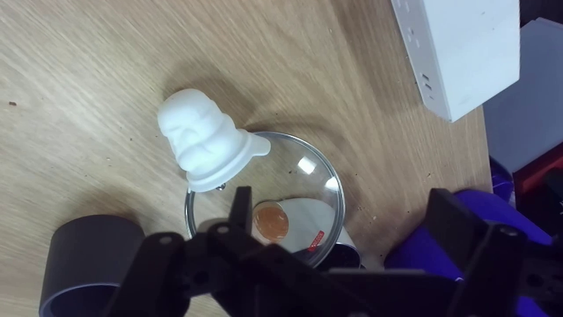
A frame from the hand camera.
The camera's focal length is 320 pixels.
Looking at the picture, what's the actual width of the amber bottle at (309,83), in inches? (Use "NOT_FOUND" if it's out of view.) NOT_FOUND
